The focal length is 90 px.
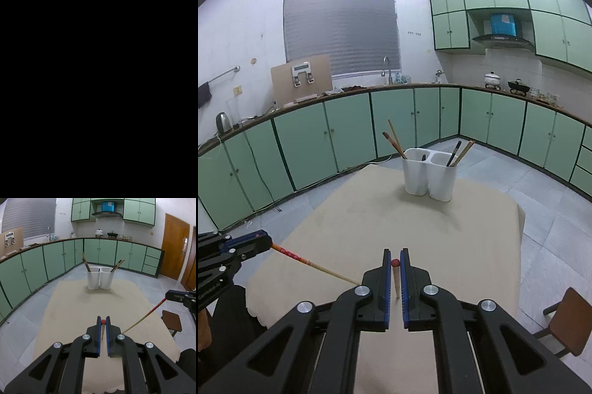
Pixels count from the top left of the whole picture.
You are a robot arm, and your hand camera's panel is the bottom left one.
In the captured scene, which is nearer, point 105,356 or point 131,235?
point 105,356

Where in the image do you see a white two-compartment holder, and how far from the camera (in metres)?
(101, 280), 0.530 metres

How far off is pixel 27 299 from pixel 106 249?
6.846ft

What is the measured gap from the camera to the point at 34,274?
122.6 cm

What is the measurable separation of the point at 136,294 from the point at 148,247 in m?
1.878

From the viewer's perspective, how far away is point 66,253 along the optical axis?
1791mm

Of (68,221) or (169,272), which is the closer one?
(68,221)

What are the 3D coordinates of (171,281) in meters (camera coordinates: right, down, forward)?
(2.167, -0.456, 2.087)

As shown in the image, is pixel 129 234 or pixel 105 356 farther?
pixel 129 234

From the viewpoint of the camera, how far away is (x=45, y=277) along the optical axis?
147.5 centimetres

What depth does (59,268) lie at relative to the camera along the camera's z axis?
174.4 centimetres

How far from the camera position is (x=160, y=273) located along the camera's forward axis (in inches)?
93.01

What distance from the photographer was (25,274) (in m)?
1.061

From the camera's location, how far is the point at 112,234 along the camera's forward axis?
2020mm

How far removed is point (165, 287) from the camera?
1693 millimetres

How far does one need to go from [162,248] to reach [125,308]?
2.689m

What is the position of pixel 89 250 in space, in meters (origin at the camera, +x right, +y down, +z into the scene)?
(-0.230, -1.255, 2.332)

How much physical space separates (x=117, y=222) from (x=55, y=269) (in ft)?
7.020
